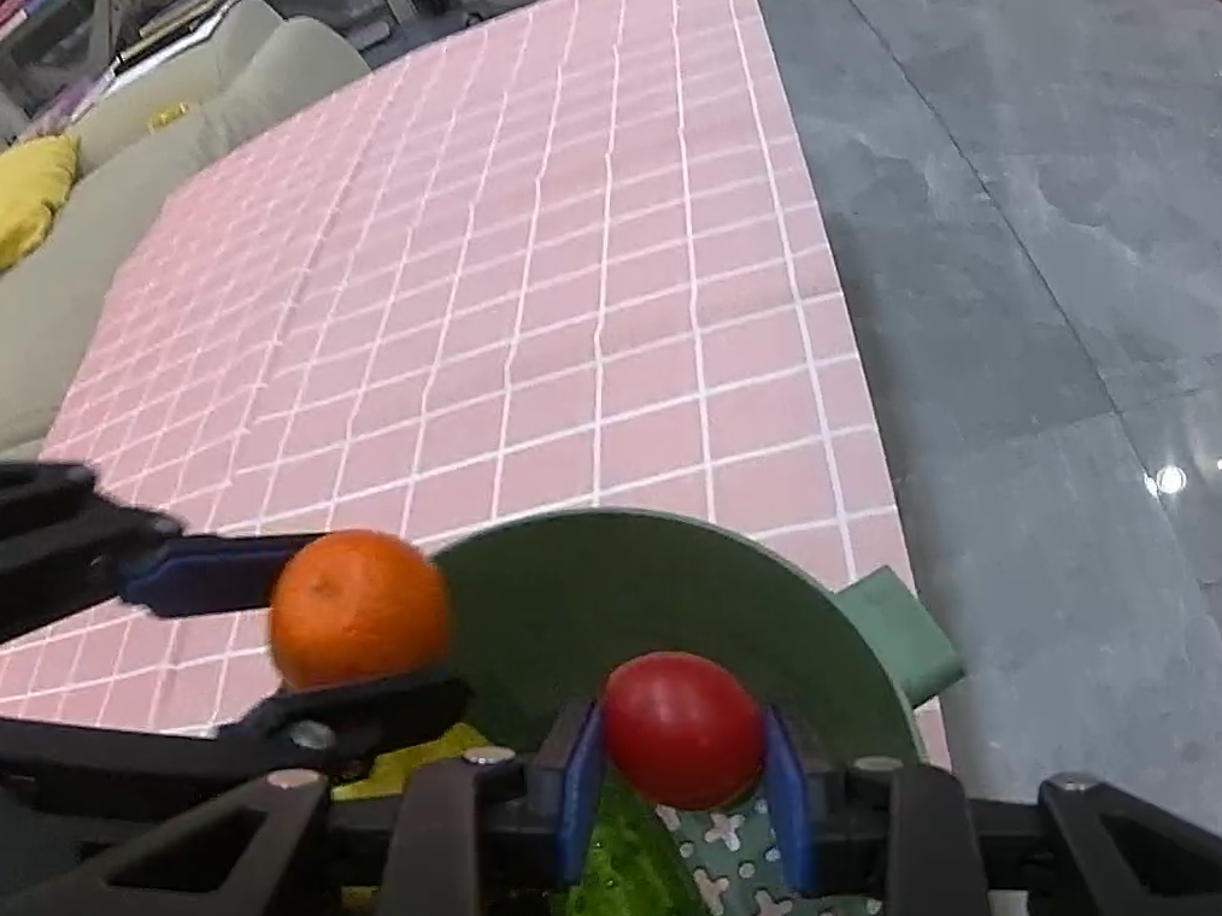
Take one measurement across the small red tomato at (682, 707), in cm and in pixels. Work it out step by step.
True span: about 2.4 cm
Edges: (682, 653), (682, 809)
Apparent span = 809 - 653 = 156 px
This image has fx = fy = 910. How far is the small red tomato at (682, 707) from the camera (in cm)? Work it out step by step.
Depth = focal length * true span / apparent span = 910 * 2.4 / 156 = 14.0 cm
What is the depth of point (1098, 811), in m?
0.083
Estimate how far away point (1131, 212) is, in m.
0.937
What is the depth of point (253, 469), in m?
0.457
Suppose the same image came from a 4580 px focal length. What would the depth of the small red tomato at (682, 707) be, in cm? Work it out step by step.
Depth = focal length * true span / apparent span = 4580 * 2.4 / 156 = 70.5 cm
